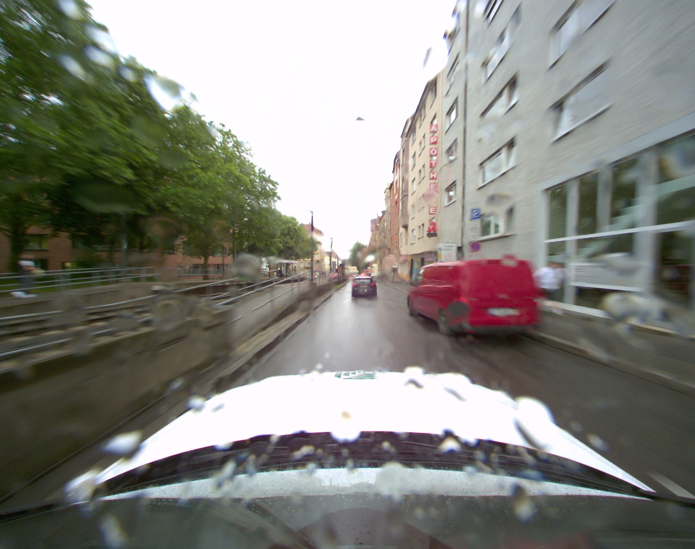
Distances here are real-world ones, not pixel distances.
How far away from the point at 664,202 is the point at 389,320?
7.16 meters

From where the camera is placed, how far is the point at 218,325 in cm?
396

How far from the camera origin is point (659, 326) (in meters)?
5.56

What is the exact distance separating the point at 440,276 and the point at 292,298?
5697 mm

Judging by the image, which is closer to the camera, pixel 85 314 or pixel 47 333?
pixel 47 333

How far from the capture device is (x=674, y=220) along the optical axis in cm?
659

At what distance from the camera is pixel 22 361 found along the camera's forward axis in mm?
4916

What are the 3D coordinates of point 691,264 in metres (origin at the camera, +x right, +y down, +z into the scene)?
(6.57, -0.17, 5.04)

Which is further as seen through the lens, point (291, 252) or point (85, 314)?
point (291, 252)

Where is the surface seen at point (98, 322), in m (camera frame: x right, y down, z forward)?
(-8.36, 1.61, 8.55)

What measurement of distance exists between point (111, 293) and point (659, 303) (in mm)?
21060

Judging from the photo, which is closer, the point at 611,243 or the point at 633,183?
the point at 611,243

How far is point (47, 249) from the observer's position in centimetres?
3852

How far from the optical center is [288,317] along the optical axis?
26.7ft

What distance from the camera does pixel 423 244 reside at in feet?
79.9

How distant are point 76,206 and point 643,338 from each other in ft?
87.0

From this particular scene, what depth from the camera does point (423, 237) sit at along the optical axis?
2452cm

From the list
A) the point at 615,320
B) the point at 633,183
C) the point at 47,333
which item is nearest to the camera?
the point at 615,320

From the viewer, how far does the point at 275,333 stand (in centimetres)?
591

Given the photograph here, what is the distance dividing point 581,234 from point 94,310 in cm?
1841

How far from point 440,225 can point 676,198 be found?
1364cm

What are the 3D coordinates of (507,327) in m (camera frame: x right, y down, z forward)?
(3.21, 1.11, 5.36)

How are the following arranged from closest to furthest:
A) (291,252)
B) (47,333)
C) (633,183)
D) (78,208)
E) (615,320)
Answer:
(615,320) < (47,333) < (633,183) < (78,208) < (291,252)
